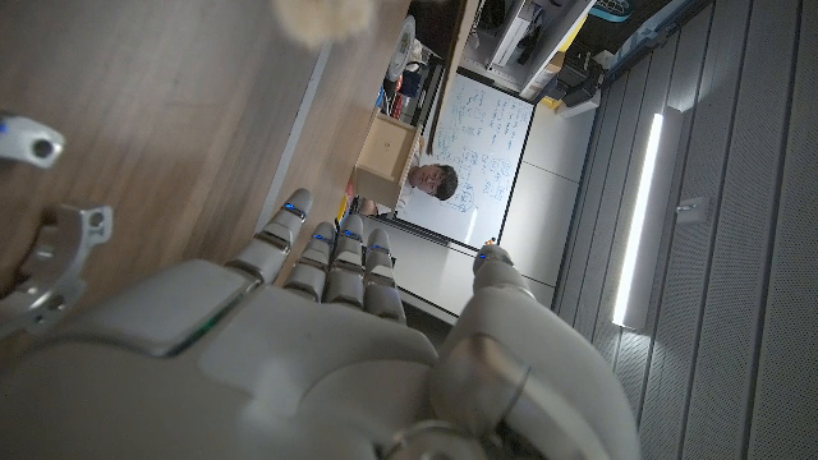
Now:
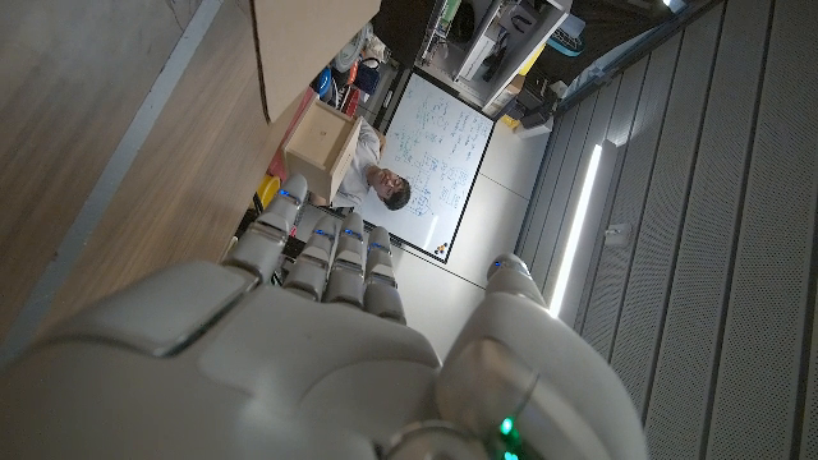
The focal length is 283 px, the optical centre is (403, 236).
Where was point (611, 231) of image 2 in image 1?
[684, 208]
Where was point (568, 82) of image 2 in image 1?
[614, 50]
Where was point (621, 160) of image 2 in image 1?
[689, 126]
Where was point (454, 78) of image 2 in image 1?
[487, 67]
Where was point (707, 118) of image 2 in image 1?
[801, 62]
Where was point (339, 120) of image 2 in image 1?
[401, 130]
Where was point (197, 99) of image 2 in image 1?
[313, 134]
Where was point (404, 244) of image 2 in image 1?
[450, 242]
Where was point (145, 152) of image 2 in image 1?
[282, 190]
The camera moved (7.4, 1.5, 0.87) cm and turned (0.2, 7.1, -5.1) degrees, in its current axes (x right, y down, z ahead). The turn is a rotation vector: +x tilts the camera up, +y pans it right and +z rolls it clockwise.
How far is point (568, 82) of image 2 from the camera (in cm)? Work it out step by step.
Same point in image 1: (614, 50)
Lens distortion: small, but non-square pixels can throw off triangulation
Depth by eye ≈ 240.0 cm
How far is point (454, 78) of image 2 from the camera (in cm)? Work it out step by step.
Same point in image 1: (487, 67)
Lens distortion: small, but non-square pixels can throw off triangulation
Depth by eye ≈ 235.2 cm
